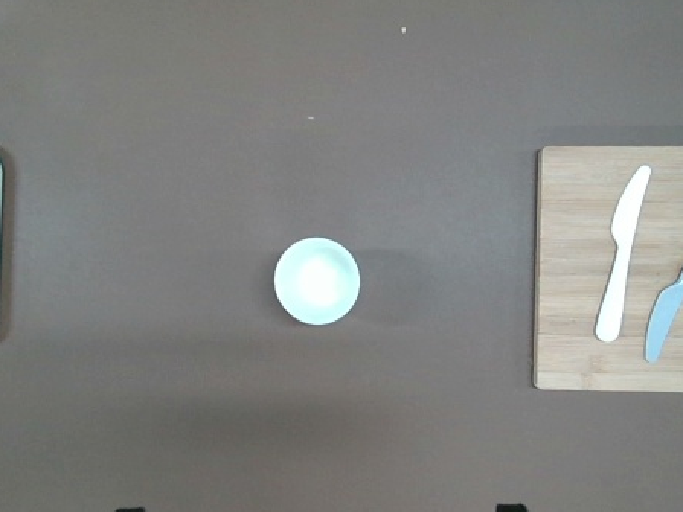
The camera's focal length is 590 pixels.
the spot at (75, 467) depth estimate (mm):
623
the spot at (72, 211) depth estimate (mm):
631
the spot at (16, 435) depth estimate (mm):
630
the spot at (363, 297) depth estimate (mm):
601
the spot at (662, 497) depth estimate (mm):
568
